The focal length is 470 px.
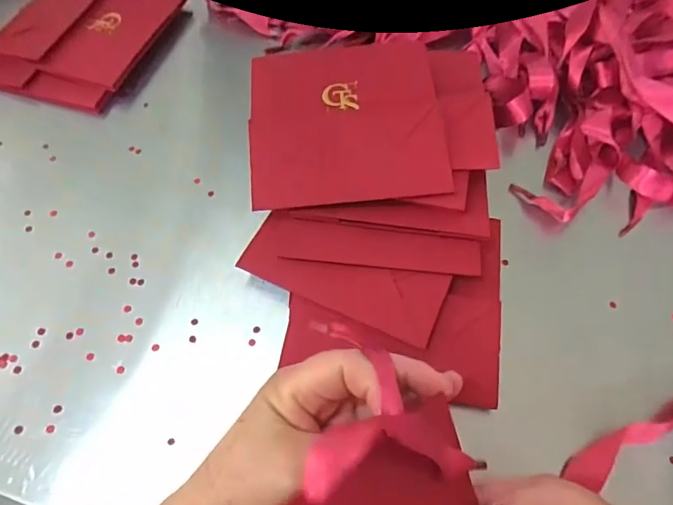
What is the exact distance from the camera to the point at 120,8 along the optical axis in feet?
1.551

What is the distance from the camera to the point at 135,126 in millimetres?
426

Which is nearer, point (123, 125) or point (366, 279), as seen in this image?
point (366, 279)

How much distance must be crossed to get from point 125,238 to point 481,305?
269 millimetres

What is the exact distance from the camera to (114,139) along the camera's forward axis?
419mm

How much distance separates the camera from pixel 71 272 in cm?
35.7

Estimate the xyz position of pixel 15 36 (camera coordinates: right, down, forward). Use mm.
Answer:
(-293, -197, 444)

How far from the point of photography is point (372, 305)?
312 mm

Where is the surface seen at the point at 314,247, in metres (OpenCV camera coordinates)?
(-0.015, -0.003, 0.329)

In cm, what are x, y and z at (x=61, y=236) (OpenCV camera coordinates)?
(-20.9, -1.3, 36.9)

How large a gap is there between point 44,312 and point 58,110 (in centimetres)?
19.9

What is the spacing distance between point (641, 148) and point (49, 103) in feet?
1.704

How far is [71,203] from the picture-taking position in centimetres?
38.5

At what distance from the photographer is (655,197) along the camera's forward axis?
1.196 ft

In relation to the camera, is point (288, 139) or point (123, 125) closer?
point (288, 139)

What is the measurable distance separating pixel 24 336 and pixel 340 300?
219 millimetres

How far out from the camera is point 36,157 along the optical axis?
0.406 metres

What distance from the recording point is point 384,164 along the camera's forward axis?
1.119ft

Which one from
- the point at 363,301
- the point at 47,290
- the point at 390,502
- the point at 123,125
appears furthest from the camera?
the point at 123,125

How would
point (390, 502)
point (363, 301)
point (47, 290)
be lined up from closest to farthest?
1. point (390, 502)
2. point (363, 301)
3. point (47, 290)

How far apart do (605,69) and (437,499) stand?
0.360 metres

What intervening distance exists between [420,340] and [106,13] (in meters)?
0.432

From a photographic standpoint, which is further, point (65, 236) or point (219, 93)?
point (219, 93)
